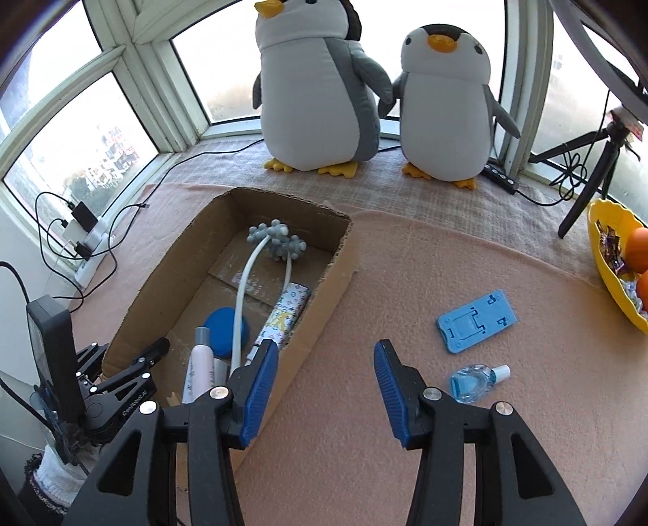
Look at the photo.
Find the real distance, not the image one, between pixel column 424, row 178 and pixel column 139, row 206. 0.539 m
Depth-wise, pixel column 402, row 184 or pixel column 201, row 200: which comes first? pixel column 402, row 184
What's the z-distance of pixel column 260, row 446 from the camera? 0.180 m
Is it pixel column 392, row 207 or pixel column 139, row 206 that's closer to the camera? pixel column 392, row 207
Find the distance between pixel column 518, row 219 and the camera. 0.245 m
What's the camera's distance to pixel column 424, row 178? 0.304 m
